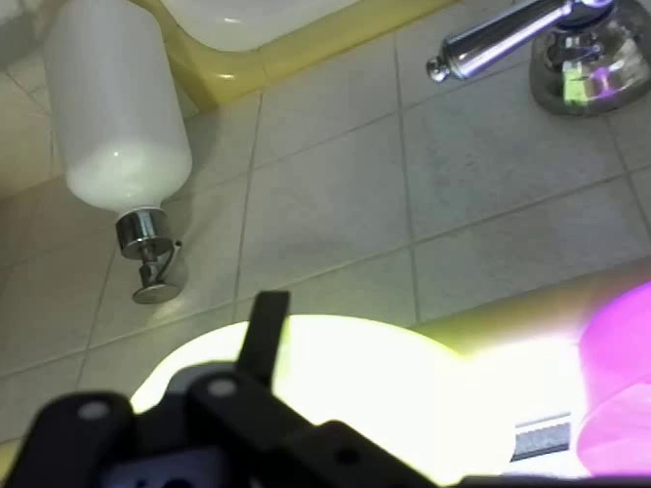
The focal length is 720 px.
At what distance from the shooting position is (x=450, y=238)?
1.169 feet

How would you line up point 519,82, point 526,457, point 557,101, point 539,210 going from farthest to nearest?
point 526,457, point 519,82, point 557,101, point 539,210

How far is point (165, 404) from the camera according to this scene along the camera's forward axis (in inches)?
4.73

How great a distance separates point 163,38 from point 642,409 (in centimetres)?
39.8

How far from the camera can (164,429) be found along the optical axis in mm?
113

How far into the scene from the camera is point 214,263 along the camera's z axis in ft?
1.430

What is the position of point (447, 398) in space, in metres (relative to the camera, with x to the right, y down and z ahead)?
(0.056, 0.071, 0.325)

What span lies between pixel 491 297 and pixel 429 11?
0.249 meters

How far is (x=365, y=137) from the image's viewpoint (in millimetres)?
440

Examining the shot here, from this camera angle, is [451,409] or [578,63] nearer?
[451,409]

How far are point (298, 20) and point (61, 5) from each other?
0.527 ft

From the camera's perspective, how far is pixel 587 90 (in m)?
0.355

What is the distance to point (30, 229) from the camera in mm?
578

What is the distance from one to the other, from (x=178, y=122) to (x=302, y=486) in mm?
398

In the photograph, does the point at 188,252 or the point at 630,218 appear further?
the point at 188,252

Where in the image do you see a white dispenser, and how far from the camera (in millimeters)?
(117,95), 434 millimeters

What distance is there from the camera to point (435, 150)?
1.315ft

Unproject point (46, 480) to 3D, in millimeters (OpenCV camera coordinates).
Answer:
(-36, 31, 93)
